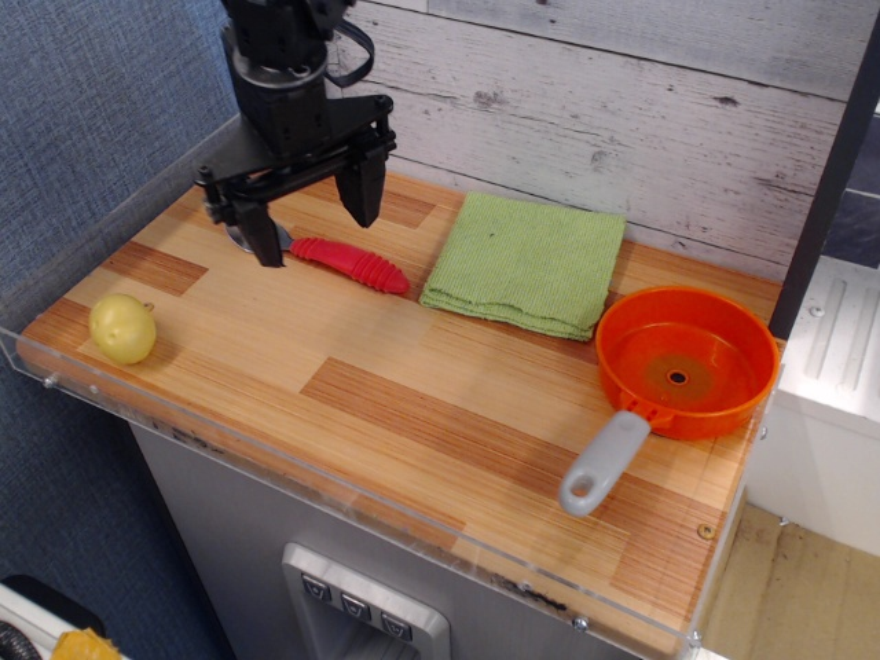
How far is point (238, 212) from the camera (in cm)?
38.7
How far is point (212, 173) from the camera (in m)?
0.377
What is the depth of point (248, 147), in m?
0.387
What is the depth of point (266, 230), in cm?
40.4
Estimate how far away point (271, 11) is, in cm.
32.4
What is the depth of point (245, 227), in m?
0.395
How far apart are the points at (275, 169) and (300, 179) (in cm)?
1.3
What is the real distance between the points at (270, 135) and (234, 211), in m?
0.040
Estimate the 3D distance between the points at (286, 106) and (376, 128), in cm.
6.5
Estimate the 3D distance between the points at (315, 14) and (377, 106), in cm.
8.1
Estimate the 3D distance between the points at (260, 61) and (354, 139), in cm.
7.7
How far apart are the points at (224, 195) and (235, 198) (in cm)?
0.7
